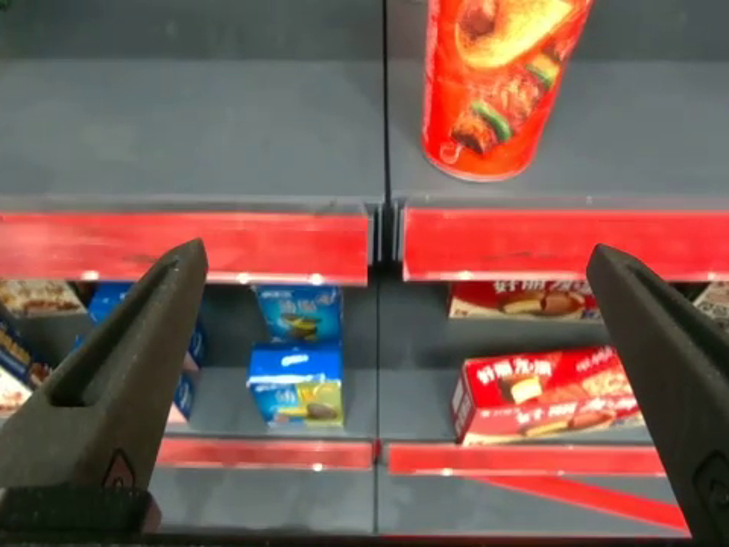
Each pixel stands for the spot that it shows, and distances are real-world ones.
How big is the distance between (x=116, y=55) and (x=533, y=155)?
1.005 feet

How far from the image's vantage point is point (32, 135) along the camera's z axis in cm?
31.1

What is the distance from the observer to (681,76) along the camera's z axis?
0.333 meters

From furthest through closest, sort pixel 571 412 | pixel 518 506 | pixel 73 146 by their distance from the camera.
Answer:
1. pixel 518 506
2. pixel 571 412
3. pixel 73 146

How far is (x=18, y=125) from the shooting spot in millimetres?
317

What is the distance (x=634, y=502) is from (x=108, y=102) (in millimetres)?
992

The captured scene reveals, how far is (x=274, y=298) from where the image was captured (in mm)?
590

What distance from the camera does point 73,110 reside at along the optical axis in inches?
12.83

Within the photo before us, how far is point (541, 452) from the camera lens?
600mm

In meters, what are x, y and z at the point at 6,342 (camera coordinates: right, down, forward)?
(-0.414, 0.080, 0.571)

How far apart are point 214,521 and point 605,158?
91.0cm

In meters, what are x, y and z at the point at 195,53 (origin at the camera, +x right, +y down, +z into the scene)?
(-0.124, -0.161, 0.362)

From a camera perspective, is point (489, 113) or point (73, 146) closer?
point (489, 113)

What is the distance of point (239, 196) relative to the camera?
276mm

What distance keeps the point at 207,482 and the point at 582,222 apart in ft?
2.950

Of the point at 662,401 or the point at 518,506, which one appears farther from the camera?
the point at 518,506

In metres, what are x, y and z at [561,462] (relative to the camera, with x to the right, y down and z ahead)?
(0.241, 0.232, 0.605)

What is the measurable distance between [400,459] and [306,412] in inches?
5.55

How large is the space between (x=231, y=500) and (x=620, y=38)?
93.3 centimetres

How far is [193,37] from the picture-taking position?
0.376 meters

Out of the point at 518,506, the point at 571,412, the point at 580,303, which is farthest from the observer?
the point at 518,506

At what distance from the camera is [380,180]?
0.920 ft

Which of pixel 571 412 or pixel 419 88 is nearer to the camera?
pixel 419 88
